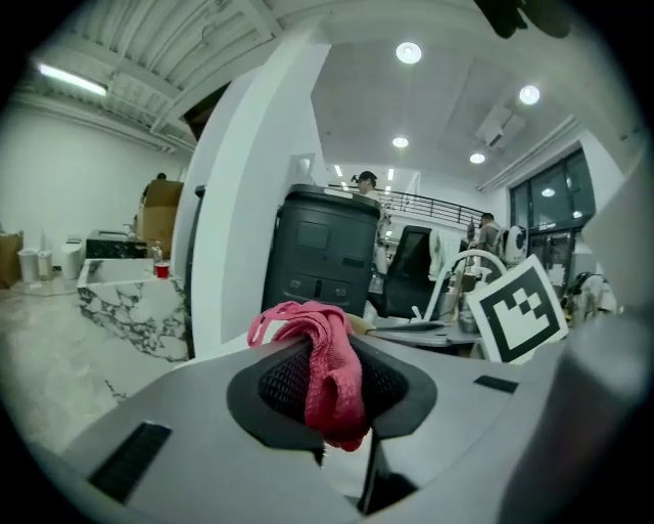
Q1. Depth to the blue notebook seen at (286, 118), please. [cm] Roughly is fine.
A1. not in view

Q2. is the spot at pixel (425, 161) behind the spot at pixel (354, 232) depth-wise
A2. yes

